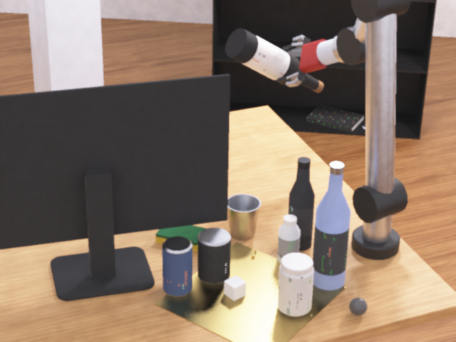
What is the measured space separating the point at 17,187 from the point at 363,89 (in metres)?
2.521

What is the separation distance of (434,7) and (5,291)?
233.1cm

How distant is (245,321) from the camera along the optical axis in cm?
221.1

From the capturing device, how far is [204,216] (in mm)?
2349

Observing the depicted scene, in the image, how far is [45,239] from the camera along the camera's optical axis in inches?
89.28

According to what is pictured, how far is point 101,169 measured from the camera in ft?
7.263

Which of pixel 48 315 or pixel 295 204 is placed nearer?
pixel 48 315

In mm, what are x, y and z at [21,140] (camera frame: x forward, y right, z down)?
(2138, -428, -63)

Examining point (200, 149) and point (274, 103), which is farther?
point (274, 103)

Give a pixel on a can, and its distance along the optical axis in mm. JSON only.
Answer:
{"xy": [177, 266], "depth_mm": 2240}

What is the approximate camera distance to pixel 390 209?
7.790 feet

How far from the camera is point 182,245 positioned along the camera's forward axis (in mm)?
2244

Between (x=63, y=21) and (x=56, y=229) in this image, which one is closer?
(x=56, y=229)

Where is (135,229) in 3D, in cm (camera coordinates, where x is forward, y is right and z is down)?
(231.6, -20.7, 13.0)

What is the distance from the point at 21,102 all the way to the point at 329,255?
74.1 centimetres

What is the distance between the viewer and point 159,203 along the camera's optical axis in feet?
7.547

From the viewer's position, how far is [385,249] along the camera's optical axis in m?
2.411

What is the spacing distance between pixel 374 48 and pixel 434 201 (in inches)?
67.79
